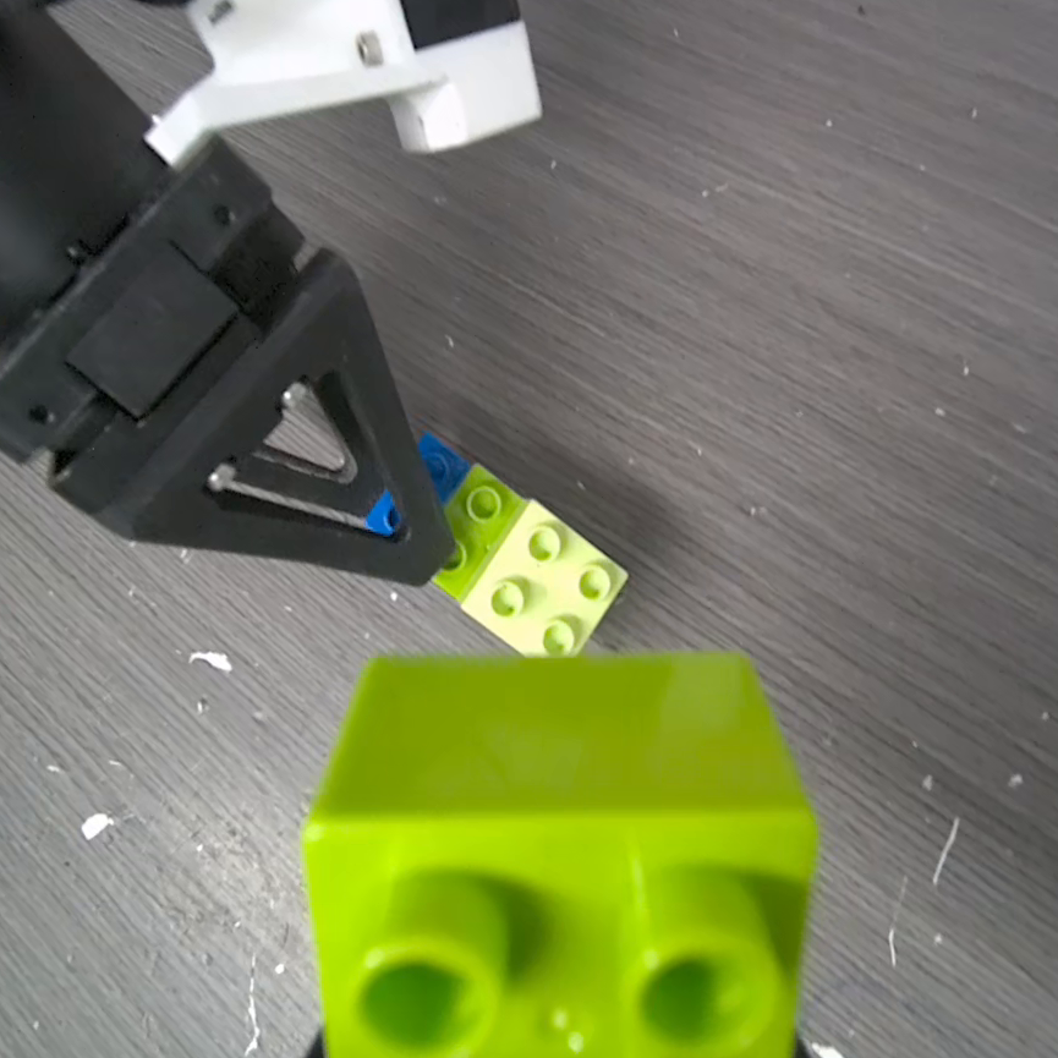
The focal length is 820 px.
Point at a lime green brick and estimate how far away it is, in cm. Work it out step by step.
Position in the image: (562, 829)
Opposite edges: (317, 944), (801, 944)
Size in the image = 801 - 317 = 484 px
Real size ≈ 3.5 cm
Distance from the camera = focal length × real size / size in the image = 820 × 3.5 / 484 = 5.9 cm
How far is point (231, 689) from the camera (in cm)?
27.0
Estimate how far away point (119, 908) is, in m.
0.26
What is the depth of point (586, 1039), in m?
0.06
